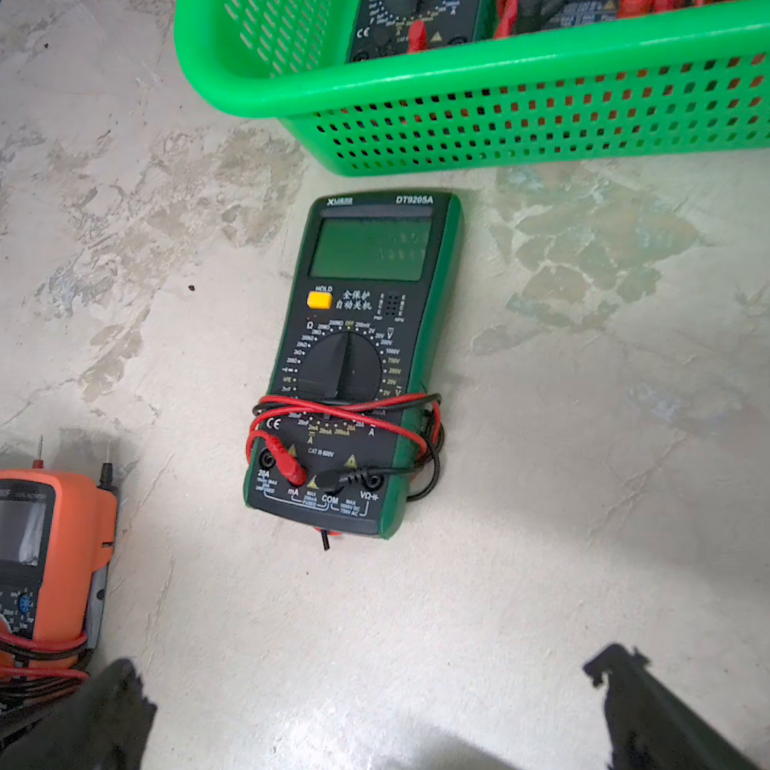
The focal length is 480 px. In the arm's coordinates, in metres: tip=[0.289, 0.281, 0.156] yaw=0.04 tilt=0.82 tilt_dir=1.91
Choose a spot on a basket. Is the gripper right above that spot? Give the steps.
Basket: pixel (582, 72)
Where the gripper would land: (462, 630)
Offset right in the image ≈ 0.064 m
Offset up in the image ≈ 0.182 m
Image right, in the arm's axes = (cos(yaw), sin(yaw)) = (cos(0.04), sin(0.04)) = (0.999, 0.040)
Image up, in the arm's axes = (-sin(yaw), cos(yaw)) = (-0.040, 0.999)
Move = offset right · image right + offset up · image up = 0.064 · (0.999, 0.040) + 0.182 · (-0.040, 0.999) = (0.057, 0.184) m
Target = tip + move = (0.289, 0.281) + (0.057, 0.184) = (0.346, 0.465) m
Length of the move = √(0.057² + 0.184²) = 0.193 m
Lined up (within 0.02 m)? 0.193 ≥ 0.02, so no
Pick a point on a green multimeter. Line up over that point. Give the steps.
Green multimeter: pixel (356, 368)
Where the gripper would land: (462, 630)
Offset right in the image ≈ -0.041 m
Offset up in the image ≈ 0.114 m
Image right, in the arm's axes = (cos(yaw), sin(yaw)) = (cos(0.04), sin(0.04)) = (0.999, 0.040)
Image up, in the arm's axes = (-sin(yaw), cos(yaw)) = (-0.040, 0.999)
Move = offset right · image right + offset up · image up = -0.041 · (0.999, 0.040) + 0.114 · (-0.040, 0.999) = (-0.046, 0.112) m
Target = tip + move = (0.289, 0.281) + (-0.046, 0.112) = (0.243, 0.393) m
Length of the move = √((-0.046)² + 0.112²) = 0.121 m
Lined up before the move (within 0.02 m)? 0.121 ≥ 0.02, so no
